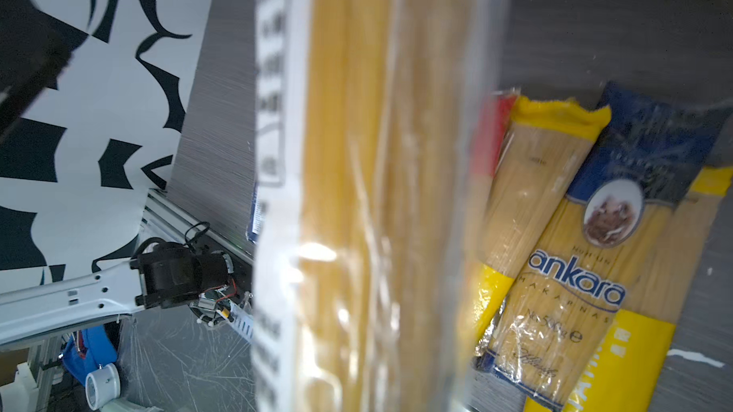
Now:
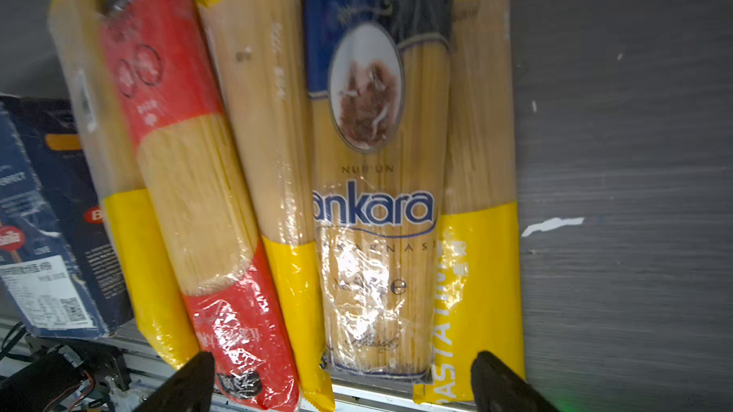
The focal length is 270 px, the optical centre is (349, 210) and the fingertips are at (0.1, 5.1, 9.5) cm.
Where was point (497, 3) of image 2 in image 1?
[713, 202]
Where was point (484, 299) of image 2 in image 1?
[624, 383]
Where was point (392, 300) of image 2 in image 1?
[566, 343]
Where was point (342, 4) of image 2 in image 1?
[618, 164]
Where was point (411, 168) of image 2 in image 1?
[619, 268]
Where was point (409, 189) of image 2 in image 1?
[612, 280]
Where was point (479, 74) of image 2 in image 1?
[682, 236]
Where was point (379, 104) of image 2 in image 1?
[617, 224]
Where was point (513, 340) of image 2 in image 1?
out of view
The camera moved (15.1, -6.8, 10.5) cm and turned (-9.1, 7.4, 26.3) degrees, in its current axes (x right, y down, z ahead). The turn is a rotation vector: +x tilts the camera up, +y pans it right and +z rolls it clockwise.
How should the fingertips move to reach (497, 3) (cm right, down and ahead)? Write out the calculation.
Same point in image 1: (713, 202)
Lens distortion: small
Corrected for the turn = (713, 202) rotated by (9.1, -7.4, -26.3) degrees = (602, 23)
Disparity in x = 602 - 497 = 105 px
Pixels from centre = 602 - 349 = 253 px
Depth = (focal length × move right - pixels from centre × move ahead) / disparity = (270 × 15.1 - 253 × 10.5) / 105 = (4077 - 2656.5) / 105 = 1420.5 / 105 = 13.5 cm
Right of the camera ≈ 7.4 cm
Down from the camera ≈ -9.7 cm
Offset = (right, down, depth) - fingertips = (7.4, -9.7, 13.5) - (0.1, 5.1, 9.5) = (7.3, -14.8, 4.0) cm
Between the fingers? no
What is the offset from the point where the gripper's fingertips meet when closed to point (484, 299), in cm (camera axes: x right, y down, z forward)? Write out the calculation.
Same point in image 1: (624, 383)
Lens distortion: small
Corrected for the turn = (624, 383) rotated by (9.1, -7.4, -26.3) degrees = (582, 207)
Disparity in x = 582 - 484 = 98 px
Pixels from centre = 582 - 349 = 233 px
Depth = (focal length × move right - pixels from centre × move ahead) / disparity = (270 × 15.1 - 233 × 10.5) / 98 = (4077 - 2446.5) / 98 = 1630.5 / 98 = 16.6 cm
Right of the camera ≈ 8.3 cm
Down from the camera ≈ 5.2 cm
Offset = (right, down, depth) - fingertips = (8.3, 5.2, 16.6) - (0.1, 5.1, 9.5) = (8.2, 0.1, 7.1) cm
Between the fingers? no
